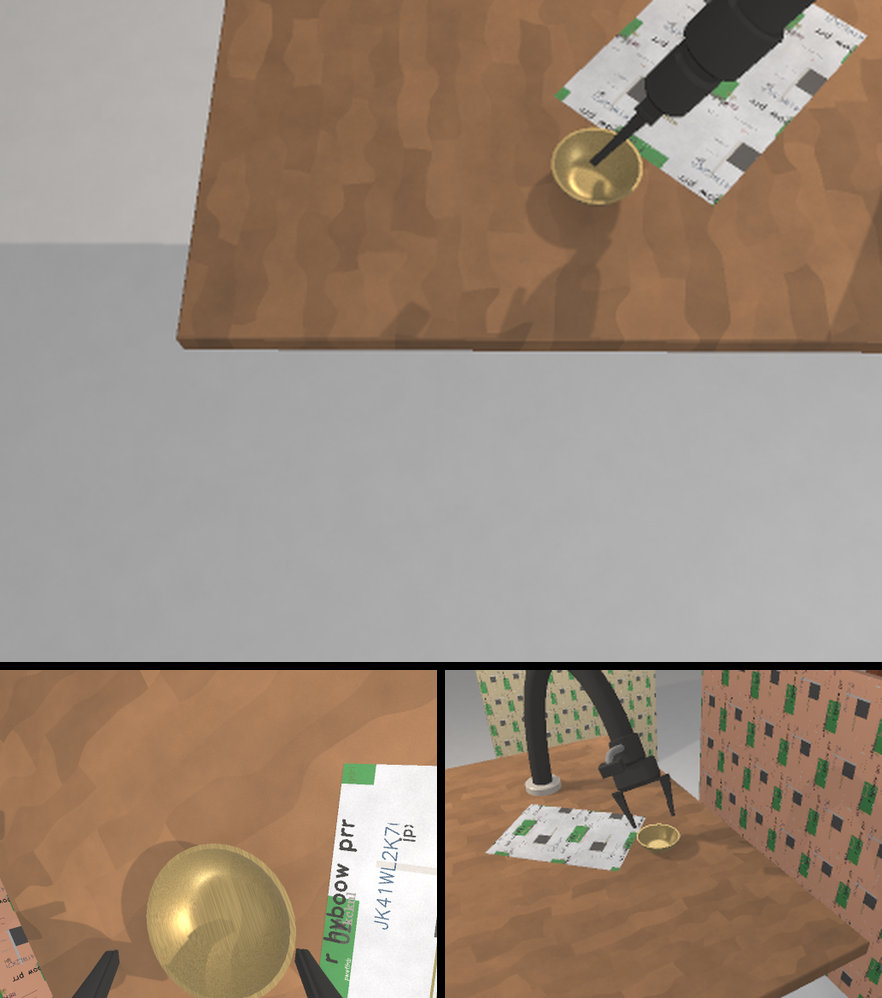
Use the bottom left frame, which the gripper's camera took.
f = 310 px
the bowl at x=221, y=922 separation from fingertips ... 55mm
